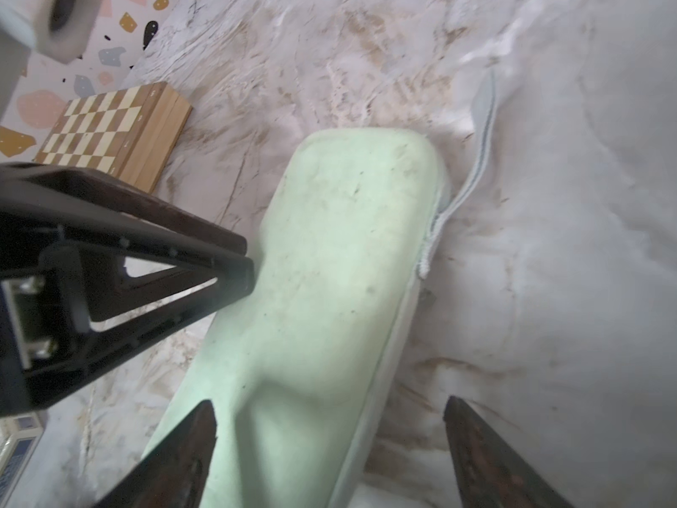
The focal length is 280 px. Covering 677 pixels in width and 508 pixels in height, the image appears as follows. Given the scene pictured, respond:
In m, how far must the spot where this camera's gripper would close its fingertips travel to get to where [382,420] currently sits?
0.035

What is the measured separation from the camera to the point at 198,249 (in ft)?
0.337

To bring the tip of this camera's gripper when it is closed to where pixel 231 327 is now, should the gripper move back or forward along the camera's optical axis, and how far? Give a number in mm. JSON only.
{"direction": "forward", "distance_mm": 28}

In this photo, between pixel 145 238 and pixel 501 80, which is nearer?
pixel 145 238

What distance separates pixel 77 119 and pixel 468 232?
0.439 m

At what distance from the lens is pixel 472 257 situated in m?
0.126

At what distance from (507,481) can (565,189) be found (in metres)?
0.106

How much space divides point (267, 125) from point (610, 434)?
0.783 ft

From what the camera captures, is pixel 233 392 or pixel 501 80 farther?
pixel 501 80

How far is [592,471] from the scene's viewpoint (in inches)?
3.59

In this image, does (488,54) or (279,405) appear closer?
(279,405)

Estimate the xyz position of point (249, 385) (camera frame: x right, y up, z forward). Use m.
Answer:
(-0.035, -0.047, 0.109)

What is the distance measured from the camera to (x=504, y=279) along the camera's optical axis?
118 millimetres

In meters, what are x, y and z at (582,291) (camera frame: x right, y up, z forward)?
(0.089, -0.013, 0.106)

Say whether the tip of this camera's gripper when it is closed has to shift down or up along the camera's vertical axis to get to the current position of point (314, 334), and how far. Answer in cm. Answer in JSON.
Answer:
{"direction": "up", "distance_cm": 2.2}

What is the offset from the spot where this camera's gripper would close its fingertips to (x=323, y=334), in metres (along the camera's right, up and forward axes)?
(-0.004, 0.023, 0.009)

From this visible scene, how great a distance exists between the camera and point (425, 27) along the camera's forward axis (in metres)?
0.181

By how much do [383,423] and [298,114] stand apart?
0.189 m

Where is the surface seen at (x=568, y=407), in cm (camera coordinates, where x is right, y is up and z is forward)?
(7.7, -4.8, 9.8)

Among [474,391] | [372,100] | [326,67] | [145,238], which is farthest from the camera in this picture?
[326,67]

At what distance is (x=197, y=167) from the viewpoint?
241mm

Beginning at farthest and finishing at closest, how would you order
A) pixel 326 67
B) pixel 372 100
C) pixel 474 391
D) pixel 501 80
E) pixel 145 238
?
1. pixel 326 67
2. pixel 372 100
3. pixel 501 80
4. pixel 474 391
5. pixel 145 238

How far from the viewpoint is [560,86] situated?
133 mm

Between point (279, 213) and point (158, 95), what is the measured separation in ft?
0.695

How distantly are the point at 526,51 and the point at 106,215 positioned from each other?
7.73 inches

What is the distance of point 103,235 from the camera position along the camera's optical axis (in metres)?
0.082

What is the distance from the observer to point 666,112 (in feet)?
0.371
